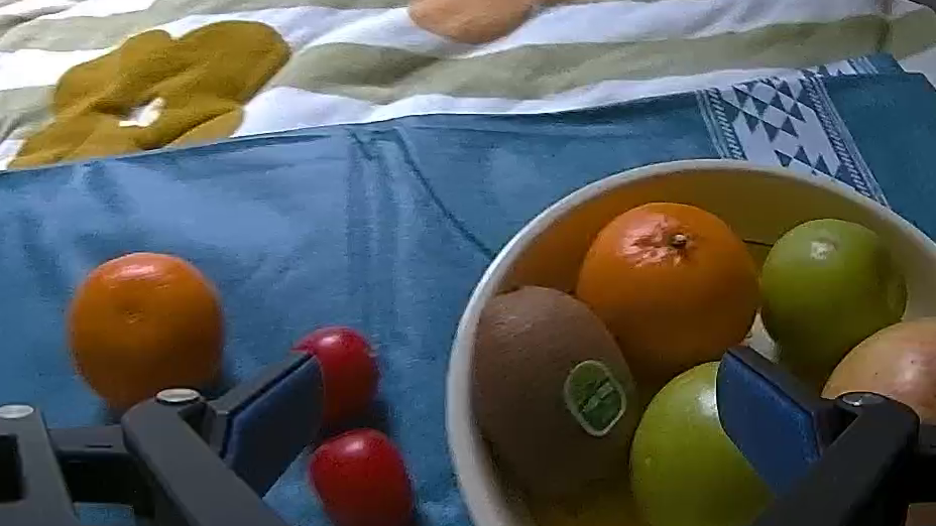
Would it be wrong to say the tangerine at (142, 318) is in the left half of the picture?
No
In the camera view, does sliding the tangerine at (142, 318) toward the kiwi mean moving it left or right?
Right
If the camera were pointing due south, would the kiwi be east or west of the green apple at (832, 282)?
East
